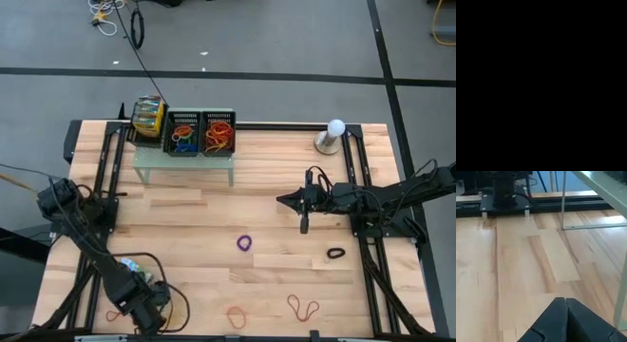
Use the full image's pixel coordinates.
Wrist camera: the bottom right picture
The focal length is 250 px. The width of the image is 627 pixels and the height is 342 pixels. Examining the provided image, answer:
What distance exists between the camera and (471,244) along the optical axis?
0.519m

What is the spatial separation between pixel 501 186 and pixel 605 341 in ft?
2.003

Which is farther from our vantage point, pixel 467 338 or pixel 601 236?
pixel 601 236

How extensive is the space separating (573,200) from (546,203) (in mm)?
85

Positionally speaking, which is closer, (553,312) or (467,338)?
(553,312)

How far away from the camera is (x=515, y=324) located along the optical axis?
1.068 ft

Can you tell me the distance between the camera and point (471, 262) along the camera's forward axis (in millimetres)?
457

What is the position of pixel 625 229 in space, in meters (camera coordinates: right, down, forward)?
(0.196, -0.063, 0.588)

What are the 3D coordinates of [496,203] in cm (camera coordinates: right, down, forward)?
(-11.6, -13.7, 65.4)

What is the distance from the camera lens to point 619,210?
0.285 meters

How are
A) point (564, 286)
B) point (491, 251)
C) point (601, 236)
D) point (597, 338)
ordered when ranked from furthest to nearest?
point (601, 236) → point (491, 251) → point (564, 286) → point (597, 338)

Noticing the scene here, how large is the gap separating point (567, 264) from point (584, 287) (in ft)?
0.228

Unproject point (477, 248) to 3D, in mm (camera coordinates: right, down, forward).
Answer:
(-127, -17, 506)

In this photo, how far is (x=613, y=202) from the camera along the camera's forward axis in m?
0.301

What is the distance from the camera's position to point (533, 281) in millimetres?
409

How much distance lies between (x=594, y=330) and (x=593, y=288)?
329 millimetres

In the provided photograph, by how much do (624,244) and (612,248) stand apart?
1.27 inches

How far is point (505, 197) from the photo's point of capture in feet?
2.124

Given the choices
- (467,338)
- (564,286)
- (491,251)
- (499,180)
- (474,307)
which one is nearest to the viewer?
(467,338)

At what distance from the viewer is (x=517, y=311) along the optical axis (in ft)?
1.140

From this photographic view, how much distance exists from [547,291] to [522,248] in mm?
148

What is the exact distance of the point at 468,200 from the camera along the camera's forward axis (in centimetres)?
71.3

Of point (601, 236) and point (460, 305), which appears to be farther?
point (601, 236)
